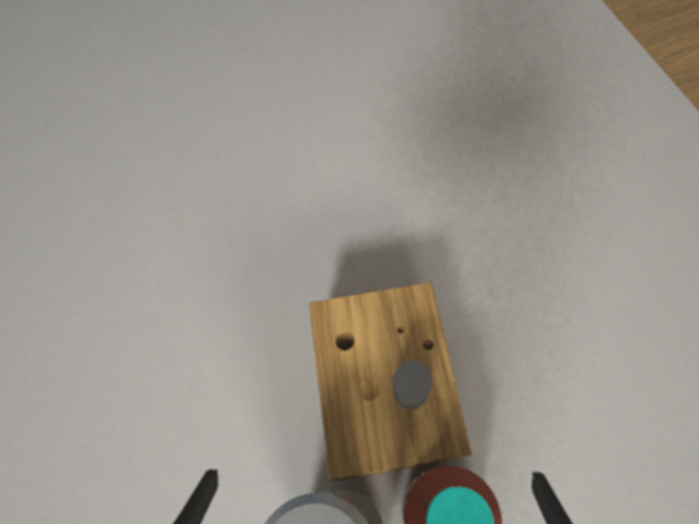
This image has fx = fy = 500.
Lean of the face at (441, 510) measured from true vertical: 90°
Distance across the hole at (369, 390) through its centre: 0.01 m
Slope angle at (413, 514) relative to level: 61°
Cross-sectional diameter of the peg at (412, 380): 0.02 m
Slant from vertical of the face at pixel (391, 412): 90°
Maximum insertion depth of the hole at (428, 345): 0.01 m
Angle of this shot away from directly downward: 24°
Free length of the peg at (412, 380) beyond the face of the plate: 0.03 m
